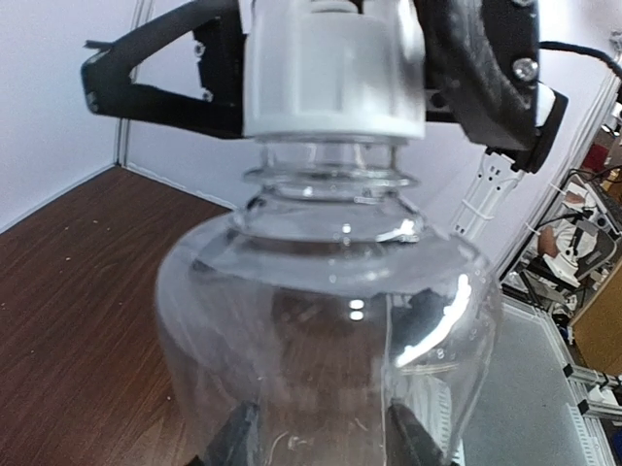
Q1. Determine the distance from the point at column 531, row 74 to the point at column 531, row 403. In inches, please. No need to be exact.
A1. 26 in.

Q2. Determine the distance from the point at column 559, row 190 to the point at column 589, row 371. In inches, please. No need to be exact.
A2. 18 in.

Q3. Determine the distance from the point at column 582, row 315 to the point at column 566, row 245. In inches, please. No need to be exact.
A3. 74 in.

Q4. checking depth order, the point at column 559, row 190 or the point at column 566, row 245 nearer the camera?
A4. The point at column 559, row 190.

